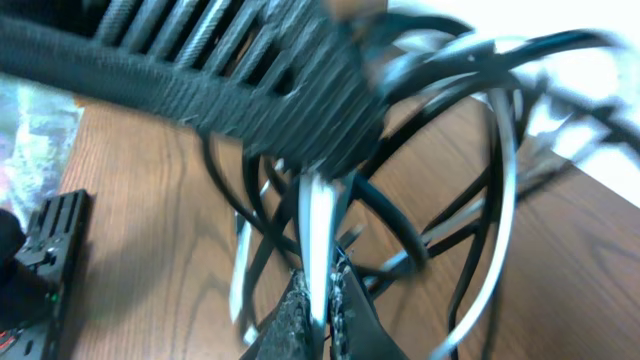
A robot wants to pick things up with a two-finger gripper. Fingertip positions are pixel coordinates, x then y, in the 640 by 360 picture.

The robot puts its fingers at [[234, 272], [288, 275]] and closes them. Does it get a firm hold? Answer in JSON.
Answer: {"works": true}

